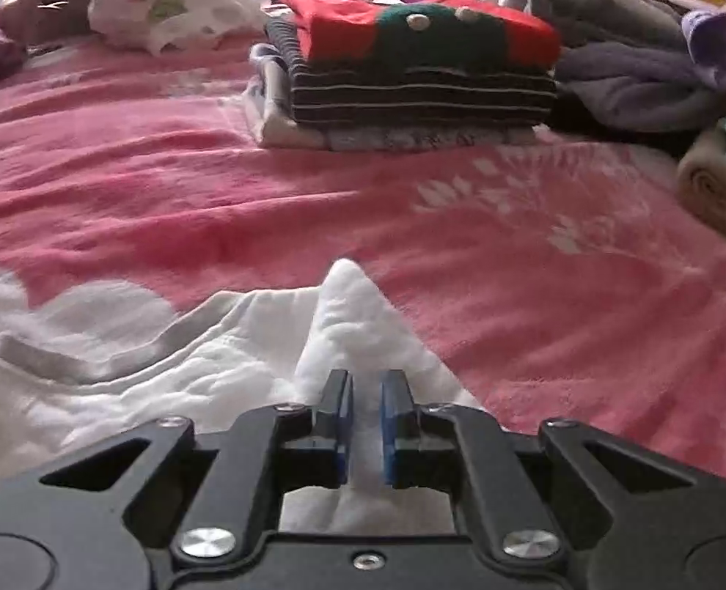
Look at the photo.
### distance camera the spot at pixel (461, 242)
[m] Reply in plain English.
Seen from the camera, the spot at pixel (461, 242) lies at a depth of 0.304 m.

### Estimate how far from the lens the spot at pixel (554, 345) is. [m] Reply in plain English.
In this image, the depth of the spot at pixel (554, 345) is roughly 0.247 m.

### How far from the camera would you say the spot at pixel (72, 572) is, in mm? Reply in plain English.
From where the picture was taken, the spot at pixel (72, 572) is about 52 mm away.

